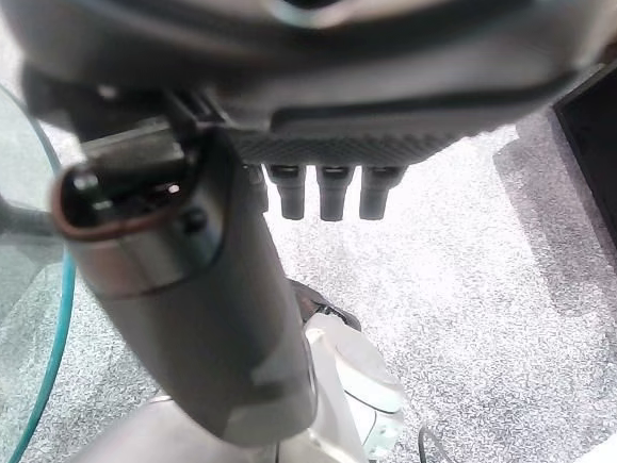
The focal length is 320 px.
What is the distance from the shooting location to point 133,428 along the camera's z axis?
101mm

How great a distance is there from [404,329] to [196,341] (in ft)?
1.98

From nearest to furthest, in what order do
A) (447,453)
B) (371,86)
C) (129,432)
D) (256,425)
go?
(371,86), (256,425), (129,432), (447,453)

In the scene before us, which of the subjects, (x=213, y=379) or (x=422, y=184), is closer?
(x=213, y=379)

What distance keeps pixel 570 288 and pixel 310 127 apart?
29.52 inches

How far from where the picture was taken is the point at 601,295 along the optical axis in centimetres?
60.6

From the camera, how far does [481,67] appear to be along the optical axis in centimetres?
5.0

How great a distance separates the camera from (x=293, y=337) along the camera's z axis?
0.08m

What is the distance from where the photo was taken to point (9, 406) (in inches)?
23.43

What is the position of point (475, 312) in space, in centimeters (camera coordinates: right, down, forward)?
(31.6, 15.3, 60.8)

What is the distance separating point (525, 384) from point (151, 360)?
28.74 inches

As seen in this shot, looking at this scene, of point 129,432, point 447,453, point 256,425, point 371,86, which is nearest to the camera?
point 371,86

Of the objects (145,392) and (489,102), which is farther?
(145,392)

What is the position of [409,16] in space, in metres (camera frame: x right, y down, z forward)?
(0.014, -0.029, 0.045)

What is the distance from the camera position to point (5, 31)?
0.71 meters

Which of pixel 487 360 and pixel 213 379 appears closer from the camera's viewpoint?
pixel 213 379

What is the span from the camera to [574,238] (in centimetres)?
61.7

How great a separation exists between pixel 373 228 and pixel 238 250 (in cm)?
58.3

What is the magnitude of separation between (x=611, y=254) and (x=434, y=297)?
346mm

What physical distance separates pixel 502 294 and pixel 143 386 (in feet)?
2.29

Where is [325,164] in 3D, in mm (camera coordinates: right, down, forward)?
(4, -18, 86)

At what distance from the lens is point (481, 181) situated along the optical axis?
24.96 inches

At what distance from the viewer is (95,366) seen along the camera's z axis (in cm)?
60.2
